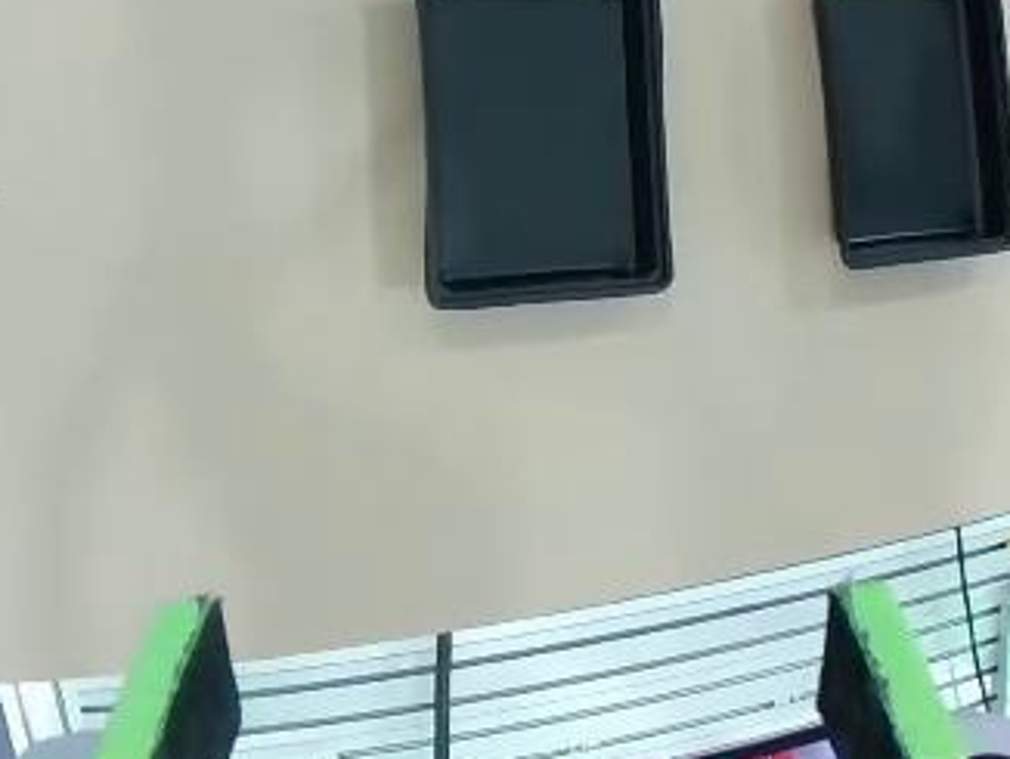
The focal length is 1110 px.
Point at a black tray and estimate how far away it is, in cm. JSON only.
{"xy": [537, 41], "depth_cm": 62.1}
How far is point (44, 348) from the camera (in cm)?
56.6
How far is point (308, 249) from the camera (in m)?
0.599
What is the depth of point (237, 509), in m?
0.598
